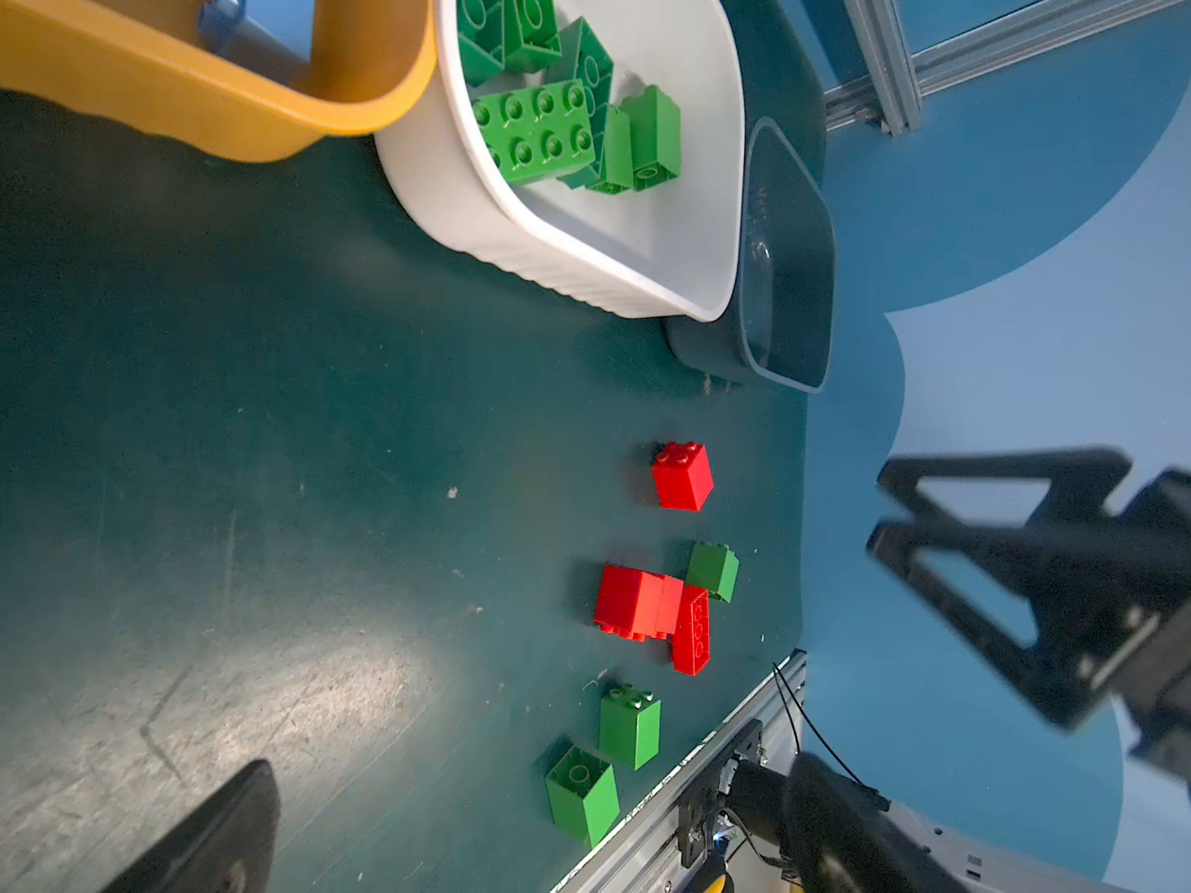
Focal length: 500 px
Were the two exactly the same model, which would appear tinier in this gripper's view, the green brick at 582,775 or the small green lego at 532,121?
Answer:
The green brick.
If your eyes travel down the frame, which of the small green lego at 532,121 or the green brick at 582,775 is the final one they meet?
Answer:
The green brick.
